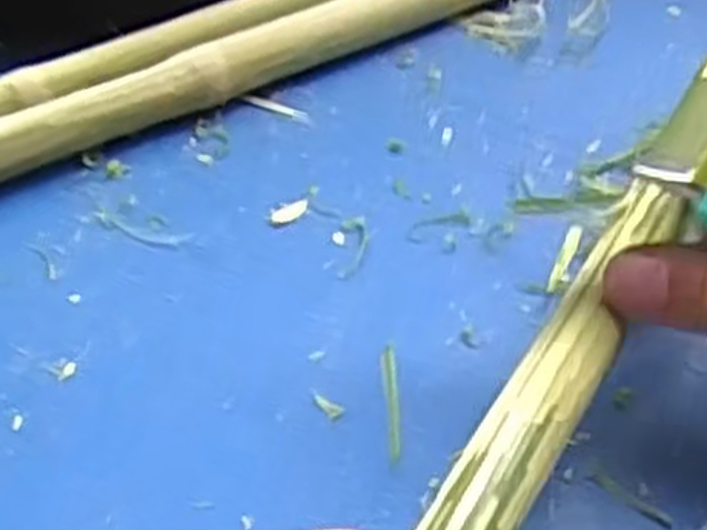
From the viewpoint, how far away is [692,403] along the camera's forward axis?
325mm

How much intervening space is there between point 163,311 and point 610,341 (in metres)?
0.14

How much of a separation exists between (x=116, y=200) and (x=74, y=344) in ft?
0.21

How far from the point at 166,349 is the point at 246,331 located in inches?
1.00

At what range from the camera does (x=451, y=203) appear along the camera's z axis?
15.16 inches

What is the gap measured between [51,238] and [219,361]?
80mm

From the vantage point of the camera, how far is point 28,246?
0.36 m

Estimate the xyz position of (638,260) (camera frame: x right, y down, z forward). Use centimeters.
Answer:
(7.2, -0.1, 29.4)

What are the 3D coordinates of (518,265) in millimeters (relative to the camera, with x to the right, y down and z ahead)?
(52, 0, 364)

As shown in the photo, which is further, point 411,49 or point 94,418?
point 411,49

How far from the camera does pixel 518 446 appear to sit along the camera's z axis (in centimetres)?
26.2

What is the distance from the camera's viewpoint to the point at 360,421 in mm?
315

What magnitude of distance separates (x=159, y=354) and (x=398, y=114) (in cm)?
14.0

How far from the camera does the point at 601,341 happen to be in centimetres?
29.0

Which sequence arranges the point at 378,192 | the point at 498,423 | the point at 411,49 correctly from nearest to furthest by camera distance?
the point at 498,423
the point at 378,192
the point at 411,49

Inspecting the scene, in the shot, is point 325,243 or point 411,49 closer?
point 325,243

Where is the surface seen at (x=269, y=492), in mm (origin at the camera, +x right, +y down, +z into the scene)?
(-23, 62, 296)

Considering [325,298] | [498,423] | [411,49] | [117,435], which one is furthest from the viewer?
[411,49]

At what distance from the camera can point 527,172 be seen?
39.5cm

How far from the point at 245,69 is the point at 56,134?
0.07m

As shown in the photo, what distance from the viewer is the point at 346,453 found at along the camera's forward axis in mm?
307

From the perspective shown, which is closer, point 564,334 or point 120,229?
point 564,334

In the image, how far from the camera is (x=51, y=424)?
311 mm
